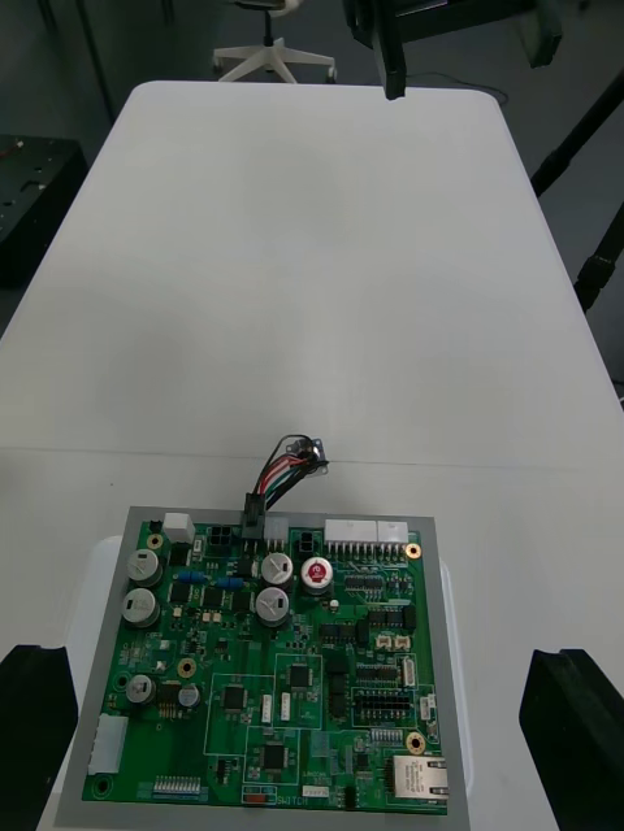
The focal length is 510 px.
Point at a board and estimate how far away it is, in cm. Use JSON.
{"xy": [347, 694], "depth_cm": 26.5}
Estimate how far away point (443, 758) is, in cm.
24.2
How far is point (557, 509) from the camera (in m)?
0.501
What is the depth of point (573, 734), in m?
0.082
